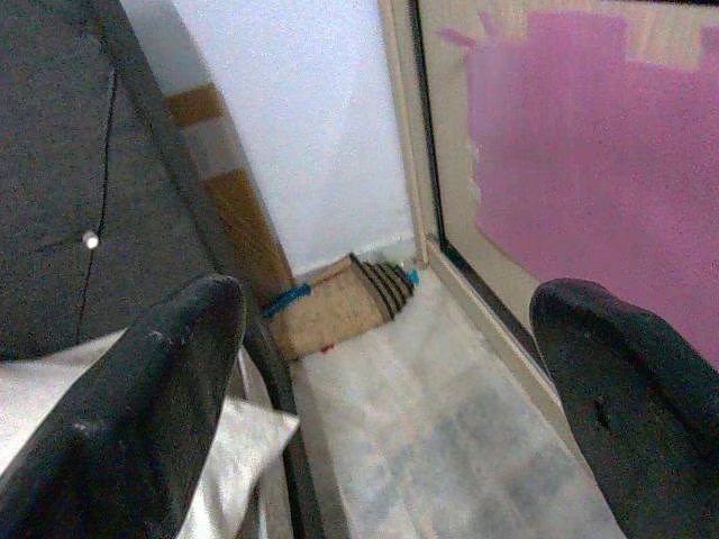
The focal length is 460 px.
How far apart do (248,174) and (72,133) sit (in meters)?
0.497

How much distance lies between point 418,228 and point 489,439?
1.852 feet

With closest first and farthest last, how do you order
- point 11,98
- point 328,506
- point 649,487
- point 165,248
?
point 649,487, point 11,98, point 165,248, point 328,506

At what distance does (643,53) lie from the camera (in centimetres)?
41.6

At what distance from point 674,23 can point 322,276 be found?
91.1 centimetres

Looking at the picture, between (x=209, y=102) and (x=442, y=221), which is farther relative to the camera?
(x=442, y=221)

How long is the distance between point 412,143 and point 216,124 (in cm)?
43.9

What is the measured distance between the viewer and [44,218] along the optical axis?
58.7 cm

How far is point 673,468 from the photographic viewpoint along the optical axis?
0.200 ft

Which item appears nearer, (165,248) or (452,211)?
(165,248)

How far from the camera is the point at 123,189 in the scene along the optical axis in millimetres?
591

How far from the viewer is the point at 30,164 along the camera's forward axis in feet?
1.794

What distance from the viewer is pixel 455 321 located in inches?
43.20

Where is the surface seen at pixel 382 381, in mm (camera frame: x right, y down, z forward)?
(41, 248, 1007)

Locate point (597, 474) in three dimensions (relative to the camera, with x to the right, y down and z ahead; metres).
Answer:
(0.042, 0.037, 0.082)

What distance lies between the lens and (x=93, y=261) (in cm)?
63.6

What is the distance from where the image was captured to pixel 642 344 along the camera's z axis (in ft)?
0.216

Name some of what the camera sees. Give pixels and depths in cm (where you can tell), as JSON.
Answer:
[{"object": "dark headboard", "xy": [67, 168], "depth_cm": 56.0}, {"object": "brown cardboard box", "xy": [337, 302], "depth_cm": 110.6}, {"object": "pink panel", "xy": [584, 157]}]
